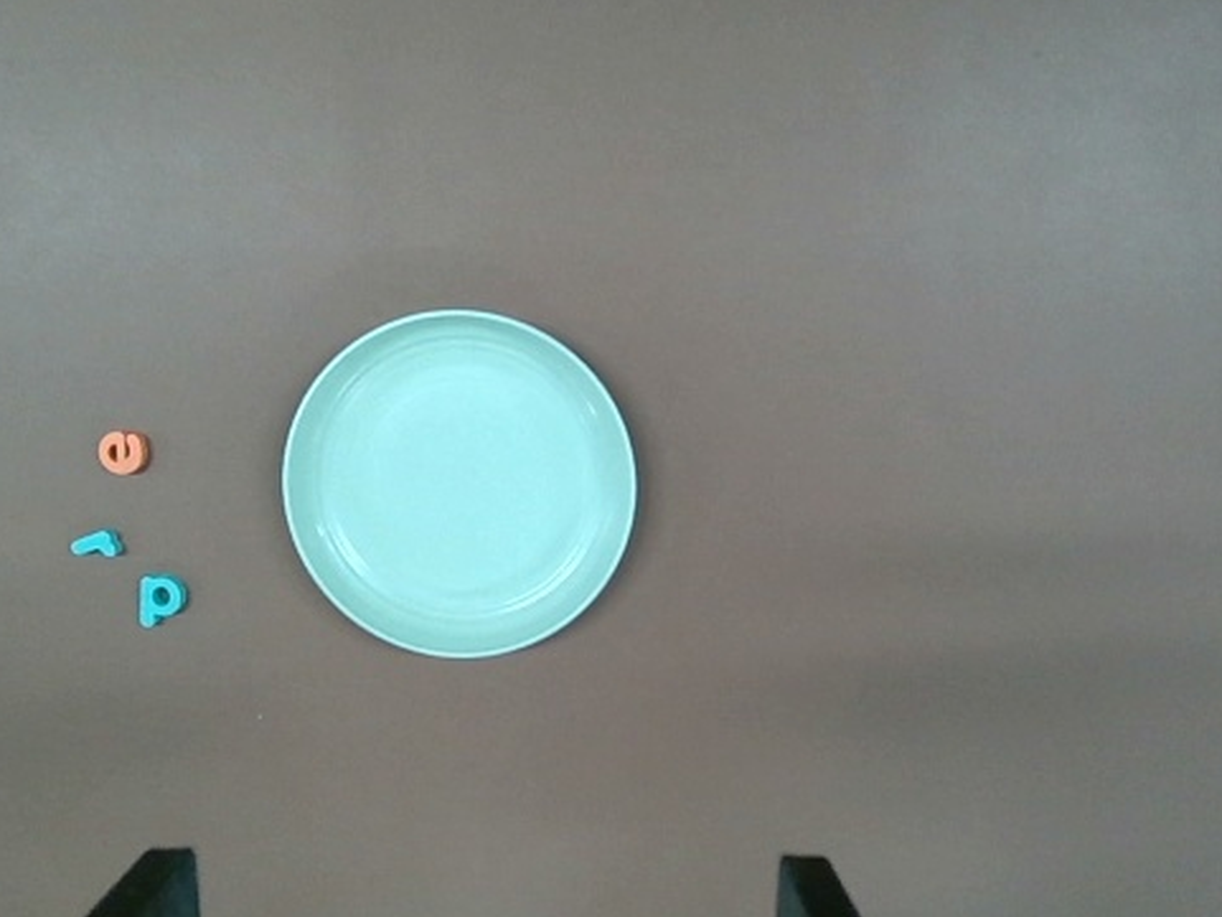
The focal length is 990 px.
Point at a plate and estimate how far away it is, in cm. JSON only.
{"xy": [458, 478], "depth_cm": 57.5}
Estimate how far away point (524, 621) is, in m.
0.581
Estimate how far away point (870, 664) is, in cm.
59.9
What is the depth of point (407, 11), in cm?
53.0
